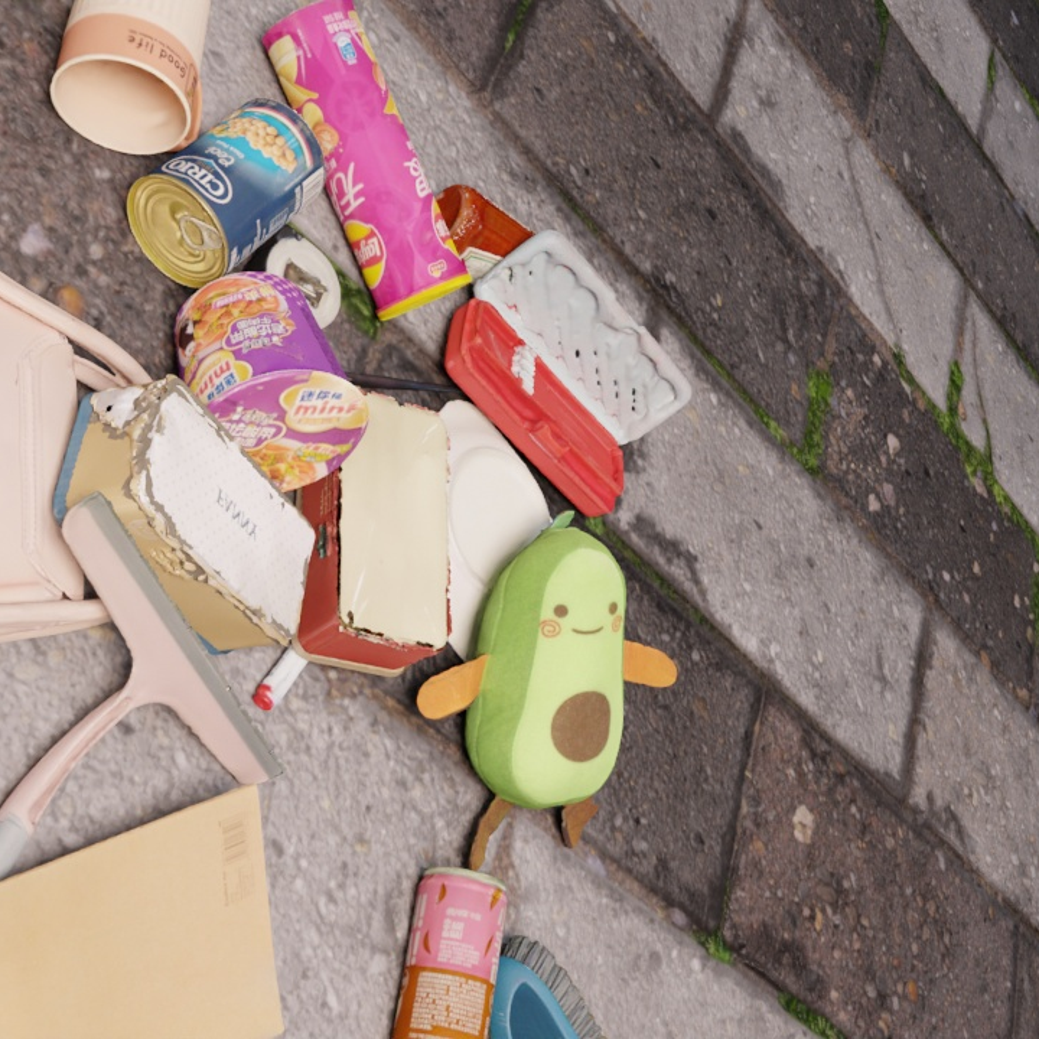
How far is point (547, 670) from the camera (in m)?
0.860
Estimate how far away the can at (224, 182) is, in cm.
82.4
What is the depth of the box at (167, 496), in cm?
72.9
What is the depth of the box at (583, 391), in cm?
100.0
